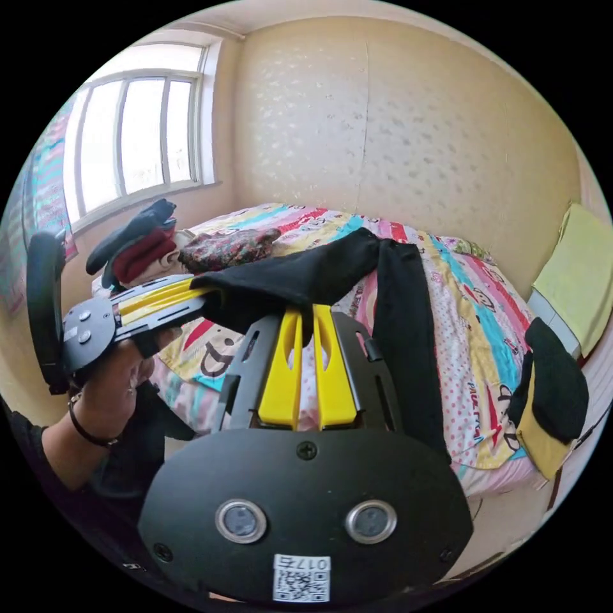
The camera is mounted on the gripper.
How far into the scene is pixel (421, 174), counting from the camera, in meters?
That's 1.018 m.
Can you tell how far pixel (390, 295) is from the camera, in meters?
Approximately 0.496 m.
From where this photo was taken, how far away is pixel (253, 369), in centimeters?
I'd say 7.4 cm.
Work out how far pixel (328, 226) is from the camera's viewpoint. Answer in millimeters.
About 1047 mm from the camera.
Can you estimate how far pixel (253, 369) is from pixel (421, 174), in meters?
About 1.797 m, straight-line.
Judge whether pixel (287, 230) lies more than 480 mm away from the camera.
Yes
